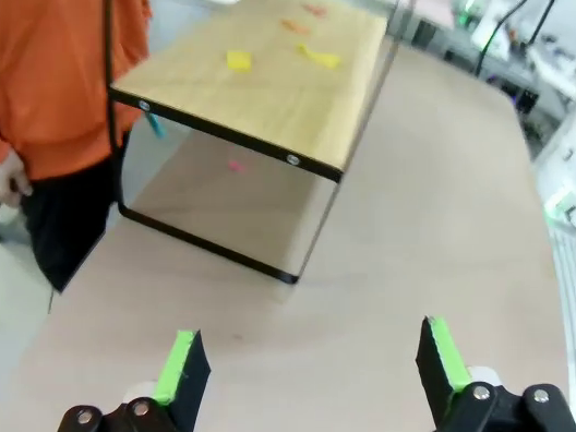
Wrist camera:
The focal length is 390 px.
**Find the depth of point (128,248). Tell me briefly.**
The distance between the lens and point (128,248) is 38.4 cm.

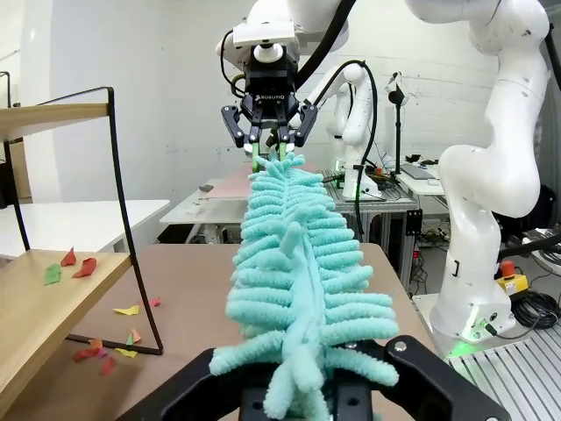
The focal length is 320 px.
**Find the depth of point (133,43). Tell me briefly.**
The distance between the lens and point (133,43) is 204.3 cm.

